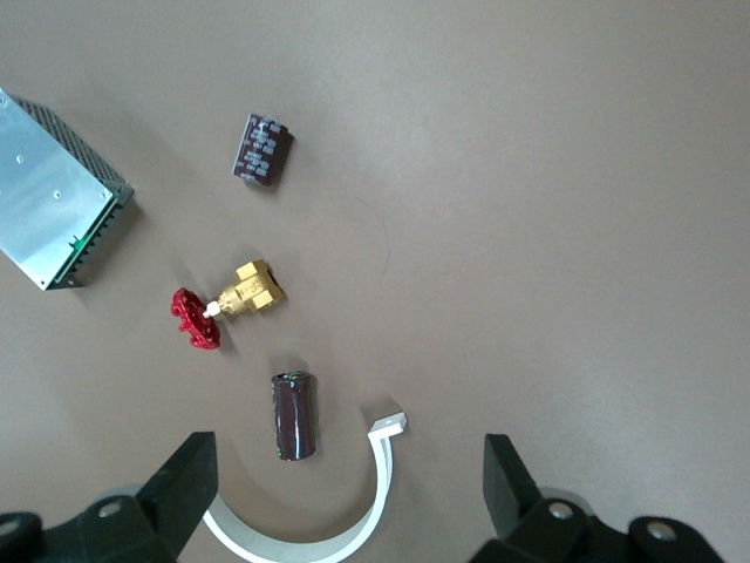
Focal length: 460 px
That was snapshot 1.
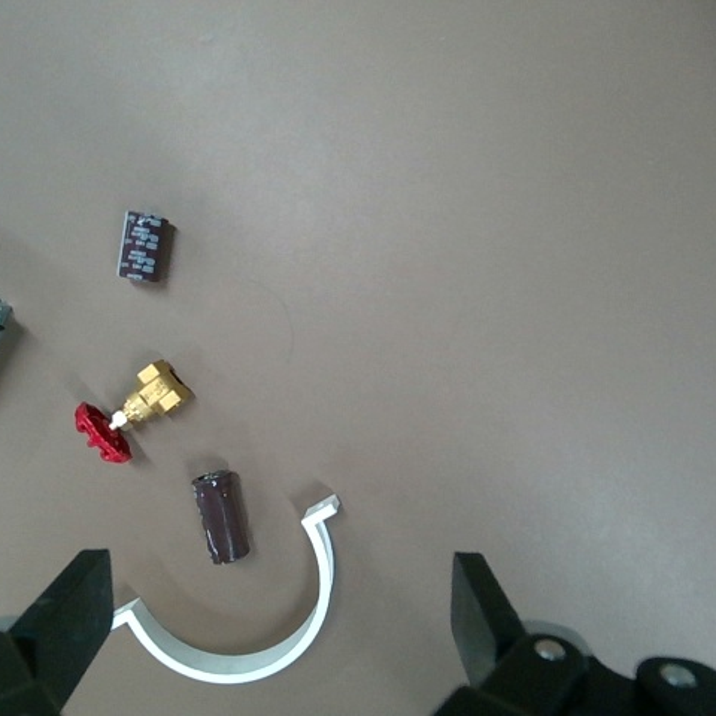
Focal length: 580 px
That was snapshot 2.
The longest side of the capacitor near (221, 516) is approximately seven centimetres.
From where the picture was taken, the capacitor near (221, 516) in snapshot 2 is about forty-one centimetres away.
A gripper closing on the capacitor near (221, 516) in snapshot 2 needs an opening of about three centimetres.
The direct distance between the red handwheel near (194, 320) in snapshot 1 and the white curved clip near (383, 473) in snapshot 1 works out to eighteen centimetres.
